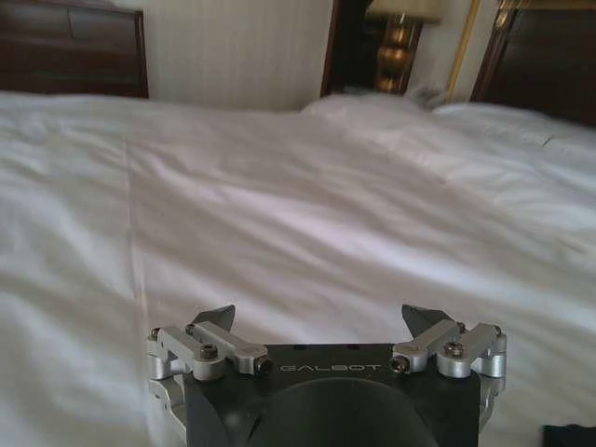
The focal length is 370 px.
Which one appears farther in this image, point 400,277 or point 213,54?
point 213,54

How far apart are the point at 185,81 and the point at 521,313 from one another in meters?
3.071

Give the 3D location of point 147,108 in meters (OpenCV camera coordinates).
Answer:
(-0.442, -0.349, 1.063)

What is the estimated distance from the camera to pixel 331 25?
3163 millimetres

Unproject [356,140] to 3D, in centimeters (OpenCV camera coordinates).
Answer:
(17.4, -26.9, 112.2)

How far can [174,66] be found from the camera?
2.882m

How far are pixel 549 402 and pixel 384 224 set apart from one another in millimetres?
310

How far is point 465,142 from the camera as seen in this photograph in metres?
0.930

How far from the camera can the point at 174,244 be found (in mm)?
477

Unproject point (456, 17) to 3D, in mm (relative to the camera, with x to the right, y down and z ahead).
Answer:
(881, -1181, 2036)

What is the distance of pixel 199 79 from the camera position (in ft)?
9.858

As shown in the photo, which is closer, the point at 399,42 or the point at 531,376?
the point at 531,376

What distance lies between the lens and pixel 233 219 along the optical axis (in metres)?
0.569

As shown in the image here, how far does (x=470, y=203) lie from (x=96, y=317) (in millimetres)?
697

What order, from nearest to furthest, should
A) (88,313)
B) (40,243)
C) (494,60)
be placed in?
(88,313), (40,243), (494,60)

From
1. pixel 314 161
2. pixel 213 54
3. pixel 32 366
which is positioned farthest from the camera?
pixel 213 54

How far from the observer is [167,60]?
2839 mm

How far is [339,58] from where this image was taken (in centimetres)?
323.2

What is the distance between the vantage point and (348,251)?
533 millimetres

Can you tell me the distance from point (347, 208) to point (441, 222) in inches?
6.35

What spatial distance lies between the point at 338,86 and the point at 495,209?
2.884 m

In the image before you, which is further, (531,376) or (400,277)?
(400,277)

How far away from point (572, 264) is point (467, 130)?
0.562 metres
